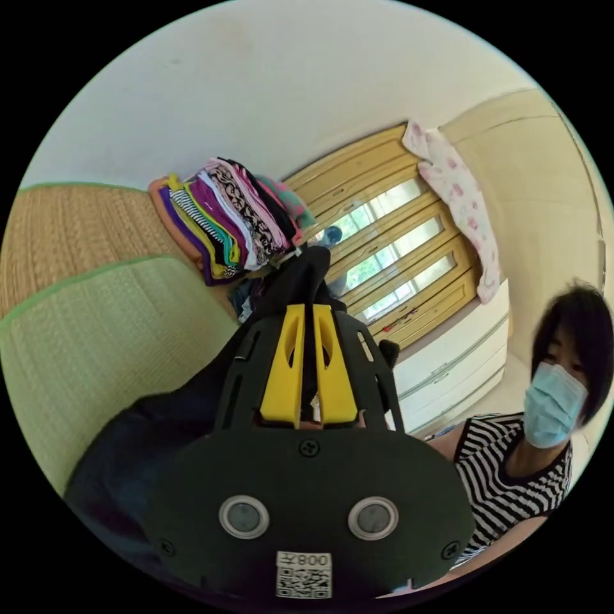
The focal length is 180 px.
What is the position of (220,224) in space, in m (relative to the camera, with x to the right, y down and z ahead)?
(-0.312, -0.310, 0.532)

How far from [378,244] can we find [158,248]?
5.155 ft

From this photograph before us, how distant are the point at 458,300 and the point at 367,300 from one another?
117.5cm

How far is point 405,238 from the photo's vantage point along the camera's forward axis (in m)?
1.446

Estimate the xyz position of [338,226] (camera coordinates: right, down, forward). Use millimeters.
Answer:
(242, -746, 1415)

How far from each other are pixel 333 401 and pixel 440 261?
81.17 inches

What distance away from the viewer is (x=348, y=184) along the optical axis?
4.069 feet

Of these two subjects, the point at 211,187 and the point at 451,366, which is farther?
the point at 451,366

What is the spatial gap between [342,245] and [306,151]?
2.671 ft

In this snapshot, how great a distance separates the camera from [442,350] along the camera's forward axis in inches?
75.24

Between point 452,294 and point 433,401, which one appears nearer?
point 452,294

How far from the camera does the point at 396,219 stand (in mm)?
1363

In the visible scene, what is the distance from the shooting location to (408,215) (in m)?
1.337

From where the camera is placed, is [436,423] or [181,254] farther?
[436,423]

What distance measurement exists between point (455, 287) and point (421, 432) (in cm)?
289.2

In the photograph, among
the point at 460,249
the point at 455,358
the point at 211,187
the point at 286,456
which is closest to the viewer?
the point at 286,456

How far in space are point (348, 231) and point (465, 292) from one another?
5.160 ft

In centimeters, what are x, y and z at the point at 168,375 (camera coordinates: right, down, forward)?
(-29.4, 12.8, 29.0)

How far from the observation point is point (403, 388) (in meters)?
2.170

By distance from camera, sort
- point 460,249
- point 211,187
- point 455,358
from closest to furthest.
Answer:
point 211,187 < point 460,249 < point 455,358

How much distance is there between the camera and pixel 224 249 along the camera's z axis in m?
0.566

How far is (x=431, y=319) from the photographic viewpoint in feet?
5.884

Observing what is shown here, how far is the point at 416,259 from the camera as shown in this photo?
4.999ft
